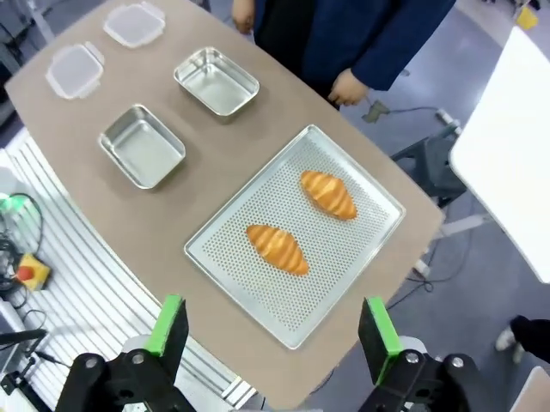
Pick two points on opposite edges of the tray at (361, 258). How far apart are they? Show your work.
True span ≈ 31.1 cm
Edges: (245, 185), (352, 284)
Span in pixels = √((352 - 245)² + (284 - 185)²) = 146 px
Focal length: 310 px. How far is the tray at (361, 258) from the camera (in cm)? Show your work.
Depth = focal length × true span / span in pixels = 310 × 31.1 / 146 = 66.0 cm
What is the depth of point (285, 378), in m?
0.579
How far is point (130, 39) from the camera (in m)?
0.706
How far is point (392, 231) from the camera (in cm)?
67.4
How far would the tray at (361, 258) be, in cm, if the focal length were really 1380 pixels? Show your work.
Depth = focal length × true span / span in pixels = 1380 × 31.1 / 146 = 294.0 cm
